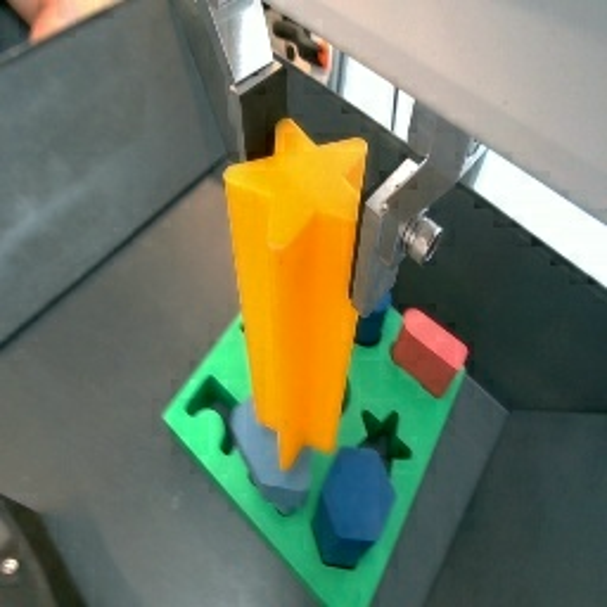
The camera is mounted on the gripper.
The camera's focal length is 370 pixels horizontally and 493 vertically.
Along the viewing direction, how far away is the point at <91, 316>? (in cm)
~47.4 cm
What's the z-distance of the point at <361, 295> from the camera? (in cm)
~13.4 cm
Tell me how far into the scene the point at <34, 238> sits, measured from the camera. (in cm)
~46.5 cm
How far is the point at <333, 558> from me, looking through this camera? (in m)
~0.288 m
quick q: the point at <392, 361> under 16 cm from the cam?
no
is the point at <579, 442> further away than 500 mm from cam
no
